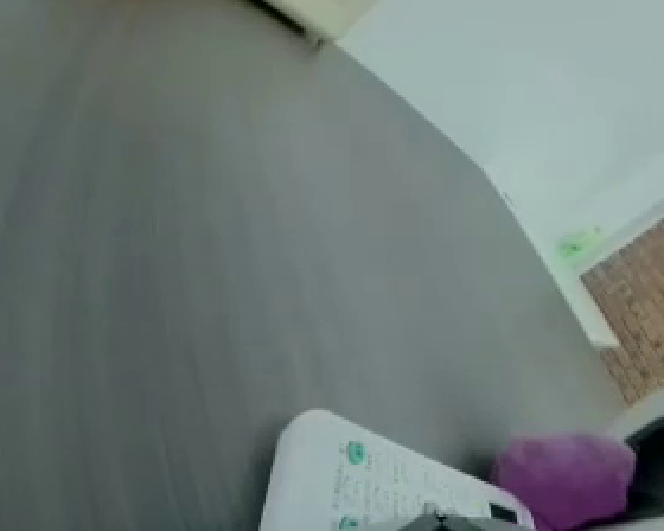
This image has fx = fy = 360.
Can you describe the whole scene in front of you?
A plain grey floor fills most of the view, bordered by a white wall and a patch of brown brick-like surface on the right. At the bottom there is a white object with rounded corners, green round marks and lines of writing, with a soft-looking purple item and something black near it. Part of a cream-coloured object shows at the top edge.
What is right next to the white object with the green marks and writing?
A fuzzy purple item
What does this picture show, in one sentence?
A blurry, tilted view of a grey floor next to a white wall, with a white rounded object bearing green marks and writing near a fuzzy purple item at the bottom.
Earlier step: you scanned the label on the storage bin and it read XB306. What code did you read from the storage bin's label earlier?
The label on the storage bin read XB306.
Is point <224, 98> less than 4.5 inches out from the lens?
no
